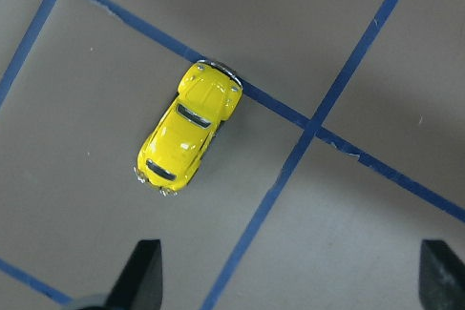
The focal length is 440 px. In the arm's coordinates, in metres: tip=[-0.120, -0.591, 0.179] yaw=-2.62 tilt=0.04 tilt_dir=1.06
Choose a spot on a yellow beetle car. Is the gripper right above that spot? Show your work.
Yellow beetle car: at (209, 91)
Where the gripper would land: (277, 137)
Offset right in the picture ~ -0.049 m
Offset up in the picture ~ 0.040 m
Picture right, in the arm's axes = (cos(yaw), sin(yaw)) = (cos(-2.62), sin(-2.62)) = (-0.867, -0.498)
Picture up, in the arm's axes = (-sin(yaw), cos(yaw)) = (0.498, -0.867)
Move = offset right * picture right + offset up * picture up = -0.049 * (-0.867, -0.498) + 0.040 * (0.498, -0.867) = (0.062, -0.010) m
Goal = tip + move = (-0.120, -0.591) + (0.062, -0.010) = (-0.058, -0.601) m
Distance to move = sqrt(0.062**2 + (-0.010)**2) = 0.063 m
Lined up (within 0.02 m)? 0.063 >= 0.02, so no
